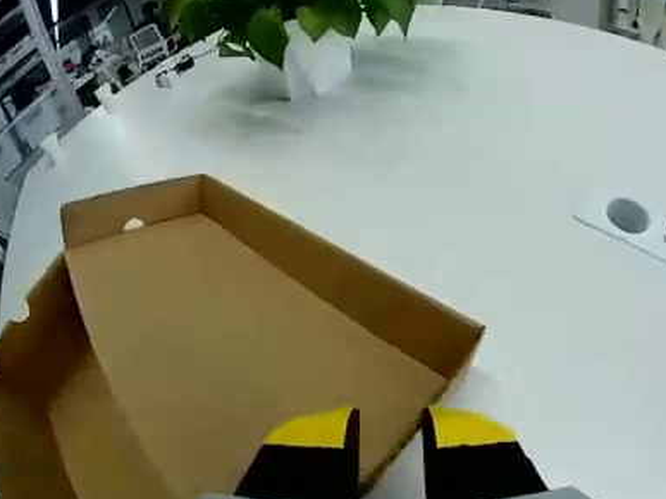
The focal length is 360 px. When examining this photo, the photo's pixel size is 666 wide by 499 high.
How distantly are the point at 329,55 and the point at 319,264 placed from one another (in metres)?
0.37

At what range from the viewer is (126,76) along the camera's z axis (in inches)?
168.03

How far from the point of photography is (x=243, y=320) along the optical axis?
0.718 ft

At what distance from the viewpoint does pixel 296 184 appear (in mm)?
363

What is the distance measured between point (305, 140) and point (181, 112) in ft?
1.29

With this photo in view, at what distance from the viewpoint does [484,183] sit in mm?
291

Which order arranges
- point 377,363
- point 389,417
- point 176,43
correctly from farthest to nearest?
point 176,43 > point 377,363 > point 389,417

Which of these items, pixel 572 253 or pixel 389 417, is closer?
pixel 389 417

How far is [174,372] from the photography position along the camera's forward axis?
0.18 m

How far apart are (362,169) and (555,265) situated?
20.2cm

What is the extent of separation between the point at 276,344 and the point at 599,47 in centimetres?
68.9

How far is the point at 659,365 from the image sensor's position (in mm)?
147

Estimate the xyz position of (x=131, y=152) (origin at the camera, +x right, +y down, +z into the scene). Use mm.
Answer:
(-395, -183, 607)

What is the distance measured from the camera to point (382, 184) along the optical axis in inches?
12.82

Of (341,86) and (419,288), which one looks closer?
(419,288)

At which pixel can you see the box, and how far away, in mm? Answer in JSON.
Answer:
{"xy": [215, 343], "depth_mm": 200}

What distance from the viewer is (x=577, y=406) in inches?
6.17

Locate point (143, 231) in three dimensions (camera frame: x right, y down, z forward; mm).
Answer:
(-175, -16, 302)
